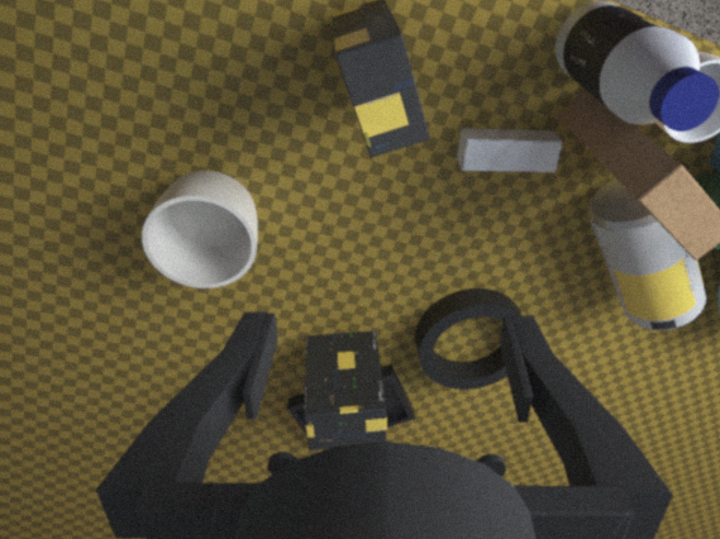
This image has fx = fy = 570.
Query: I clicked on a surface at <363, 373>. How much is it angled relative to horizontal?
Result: 90°.
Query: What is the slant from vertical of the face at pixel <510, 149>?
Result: 90°.
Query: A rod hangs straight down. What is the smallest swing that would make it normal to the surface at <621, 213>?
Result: 90°.
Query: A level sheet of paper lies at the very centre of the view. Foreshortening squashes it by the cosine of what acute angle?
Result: 35°.
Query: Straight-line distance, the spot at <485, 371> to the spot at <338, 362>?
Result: 145 mm.
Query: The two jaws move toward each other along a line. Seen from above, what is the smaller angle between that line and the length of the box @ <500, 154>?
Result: 3°.
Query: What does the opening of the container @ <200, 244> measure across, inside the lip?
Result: 68 mm.
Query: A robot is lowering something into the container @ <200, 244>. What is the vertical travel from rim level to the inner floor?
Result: 44 mm.
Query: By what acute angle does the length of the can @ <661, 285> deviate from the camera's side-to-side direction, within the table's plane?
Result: 61°.
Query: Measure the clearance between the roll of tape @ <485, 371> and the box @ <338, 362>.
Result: 36 mm.
